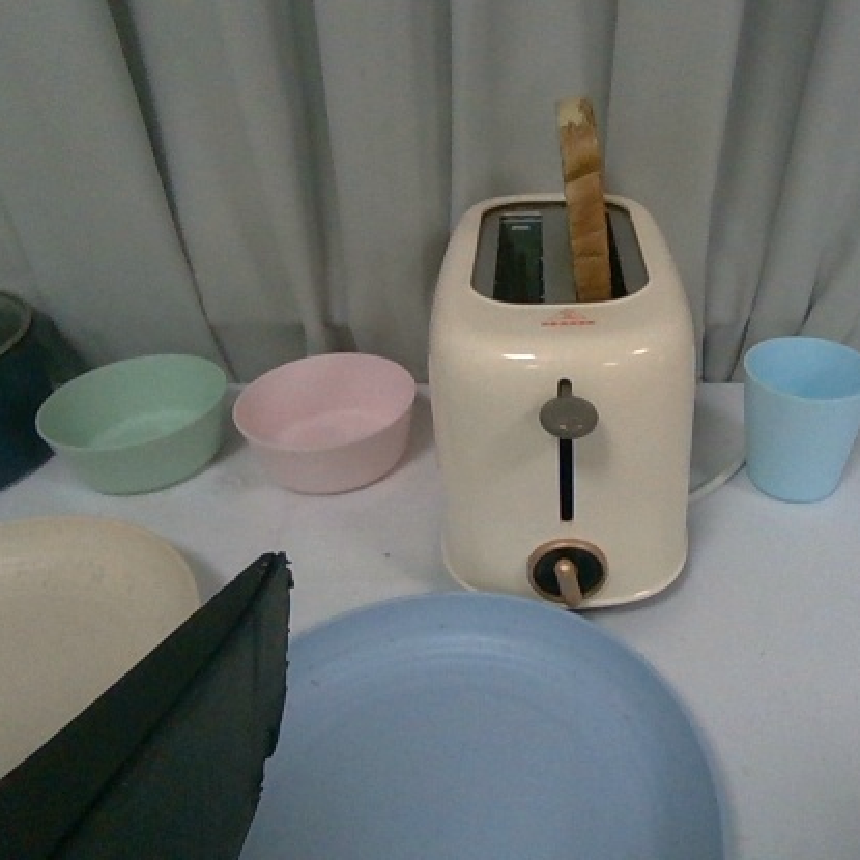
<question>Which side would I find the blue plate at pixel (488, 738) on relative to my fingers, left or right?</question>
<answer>left</answer>
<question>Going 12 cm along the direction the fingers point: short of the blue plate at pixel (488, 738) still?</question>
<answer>Yes</answer>
